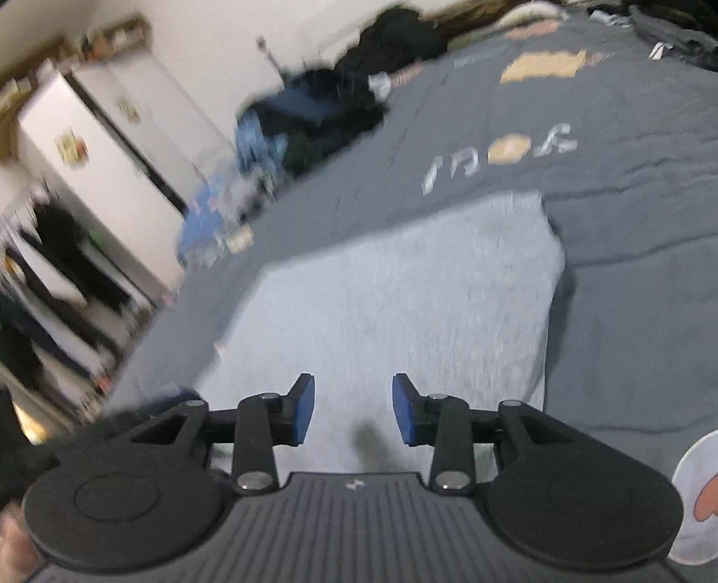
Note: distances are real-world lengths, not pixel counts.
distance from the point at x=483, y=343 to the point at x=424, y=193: 22.4 cm.
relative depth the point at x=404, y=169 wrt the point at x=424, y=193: 6.4 cm.
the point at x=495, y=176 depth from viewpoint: 30.8 cm.
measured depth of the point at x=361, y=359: 21.1 cm.
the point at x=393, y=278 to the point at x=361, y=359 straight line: 6.5 cm.
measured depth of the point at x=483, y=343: 16.9 cm.
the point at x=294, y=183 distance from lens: 60.5 cm.
